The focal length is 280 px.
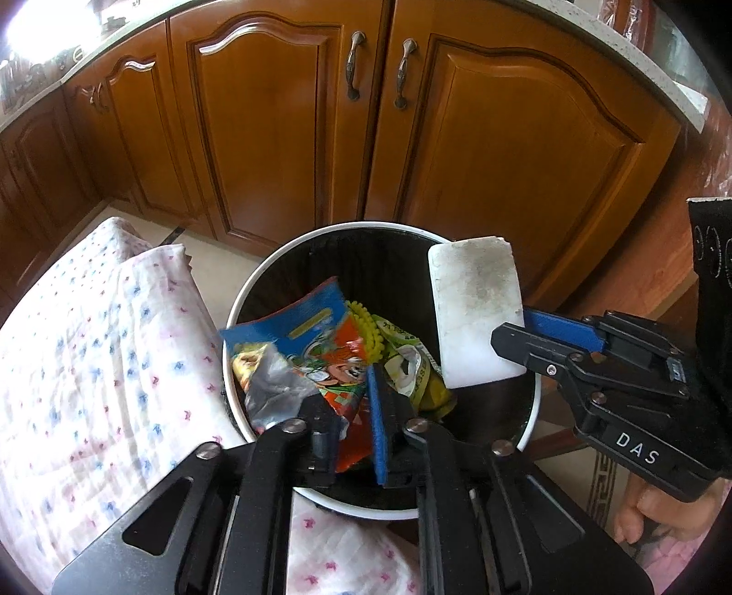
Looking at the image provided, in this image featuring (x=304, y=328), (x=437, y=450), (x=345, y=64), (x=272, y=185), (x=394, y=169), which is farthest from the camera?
(x=272, y=185)

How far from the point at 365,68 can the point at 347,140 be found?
129mm

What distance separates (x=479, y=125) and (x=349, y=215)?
0.299 metres

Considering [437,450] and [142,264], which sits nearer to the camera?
[437,450]

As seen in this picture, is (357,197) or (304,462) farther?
(357,197)

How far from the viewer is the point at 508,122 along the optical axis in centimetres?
28.5

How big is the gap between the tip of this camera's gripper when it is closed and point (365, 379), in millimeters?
14

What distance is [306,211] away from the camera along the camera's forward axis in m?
0.568

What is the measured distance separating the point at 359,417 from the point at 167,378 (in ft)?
0.427

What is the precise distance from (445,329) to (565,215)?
1.270ft

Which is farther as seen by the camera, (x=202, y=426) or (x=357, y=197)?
(x=357, y=197)

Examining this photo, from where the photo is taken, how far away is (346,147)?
0.416m

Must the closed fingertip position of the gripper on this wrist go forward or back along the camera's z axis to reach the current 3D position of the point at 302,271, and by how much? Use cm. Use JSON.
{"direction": "forward", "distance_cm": 7.4}

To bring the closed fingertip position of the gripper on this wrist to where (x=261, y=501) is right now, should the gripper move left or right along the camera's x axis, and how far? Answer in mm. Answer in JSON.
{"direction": "left", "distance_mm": 20}

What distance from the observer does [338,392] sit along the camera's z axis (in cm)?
11.3

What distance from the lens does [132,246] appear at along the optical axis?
0.329 meters

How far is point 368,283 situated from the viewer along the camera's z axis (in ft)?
0.799

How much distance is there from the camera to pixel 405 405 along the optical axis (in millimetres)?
91

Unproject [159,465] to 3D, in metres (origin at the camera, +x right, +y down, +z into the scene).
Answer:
(-0.119, 0.101, 0.121)

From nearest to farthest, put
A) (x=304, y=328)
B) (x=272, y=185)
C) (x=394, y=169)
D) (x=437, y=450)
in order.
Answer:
(x=437, y=450) < (x=304, y=328) < (x=394, y=169) < (x=272, y=185)

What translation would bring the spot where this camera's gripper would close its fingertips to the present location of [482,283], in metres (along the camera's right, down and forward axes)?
(0.068, -0.044, 0.006)

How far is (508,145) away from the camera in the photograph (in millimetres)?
311

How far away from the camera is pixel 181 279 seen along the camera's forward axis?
22.0 centimetres

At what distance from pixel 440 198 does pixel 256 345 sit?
0.414 m

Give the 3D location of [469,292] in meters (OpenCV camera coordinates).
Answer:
(0.061, -0.004, 0.138)

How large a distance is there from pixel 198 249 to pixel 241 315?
844mm

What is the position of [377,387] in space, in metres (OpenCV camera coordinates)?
(0.009, 0.032, 0.100)
